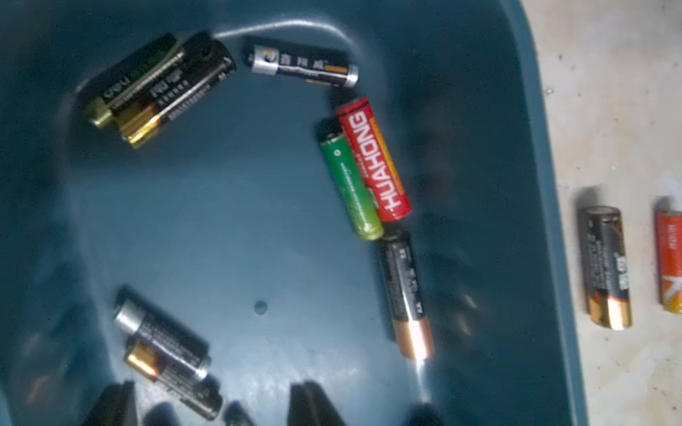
Question: How far apart are point [546, 139] and point [669, 185] in real space, point to point? Reply in plain English.
Answer: Around 14.5 cm, point to point.

Question: How far apart are point [675, 208] and point [9, 111] in real space, point to point? Reply in plain English.
Answer: Around 28.9 cm, point to point.

Question: How far apart are point [19, 133] and point [296, 106] in real space, point to point? Reply in plain English.
Answer: Around 10.4 cm, point to point.

Question: What distance separates point [19, 133] from the camera? Reply in plain English.
Answer: Roughly 12.1 cm.

Question: What's the camera depth reading for point [669, 185]? Reply in plain English.
Answer: Somewhere near 25.1 cm.

